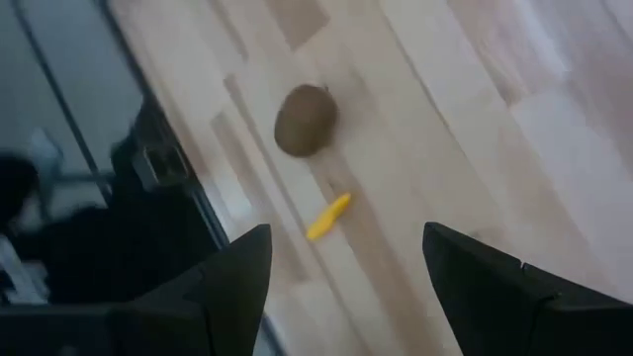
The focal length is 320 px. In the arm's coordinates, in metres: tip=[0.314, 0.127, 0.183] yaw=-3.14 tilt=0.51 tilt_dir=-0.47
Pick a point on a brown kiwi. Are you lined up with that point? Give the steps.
Brown kiwi: at (309, 112)
Spot straight below the gripper: (427, 174)
Gap right in the image ≈ -0.093 m
Gap up in the image ≈ 0.053 m
Image right, in the arm's axes = (cos(yaw), sin(yaw)) = (cos(-3.14), sin(-3.14)) = (-1.000, -0.002)
Image up, in the arm's axes = (-sin(yaw), cos(yaw)) = (0.002, -1.000)
Move = gap right × image right + gap up × image up = -0.093 × (-1.000, -0.002) + 0.053 × (0.002, -1.000) = (0.093, -0.053) m
Goal = tip + move = (0.314, 0.127) + (0.093, -0.053) = (0.407, 0.074) m
Distance to move = √(0.093² + (-0.053)²) = 0.107 m
Lined up (within 0.02 m)? 0.107 ≥ 0.02, so no
